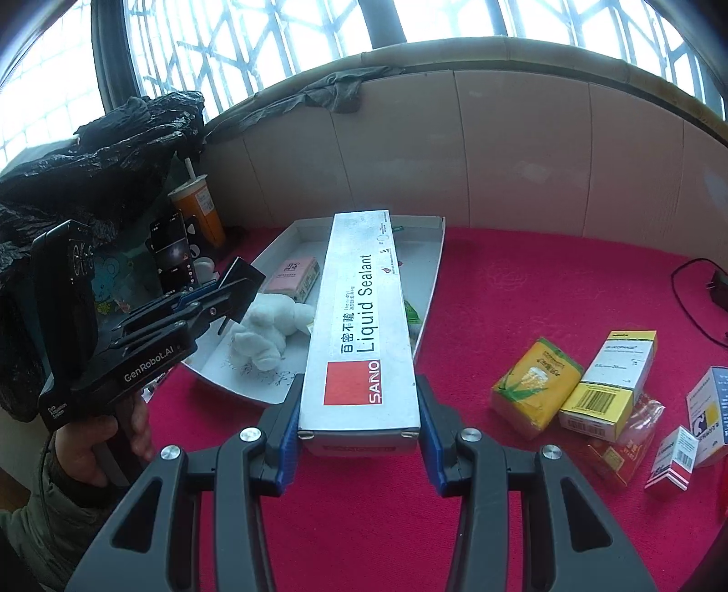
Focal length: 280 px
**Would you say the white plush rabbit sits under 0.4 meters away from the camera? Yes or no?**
Yes

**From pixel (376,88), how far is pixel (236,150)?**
Approx. 0.312 meters

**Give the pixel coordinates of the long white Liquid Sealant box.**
(364,318)

